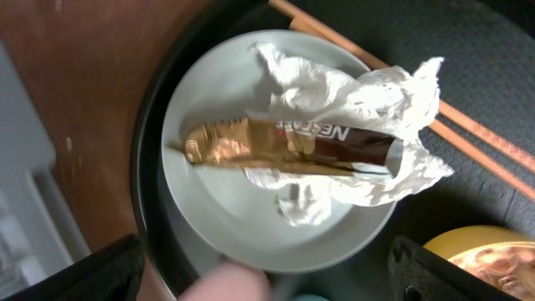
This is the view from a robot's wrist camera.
In the gripper's camera frame, the direction toward the grey plate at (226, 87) is up.
Looking through the camera, the grey plate is about 210 millimetres away.
Centering the tool tip on the grey plate calls for a sideways translation of 31 millimetres left.
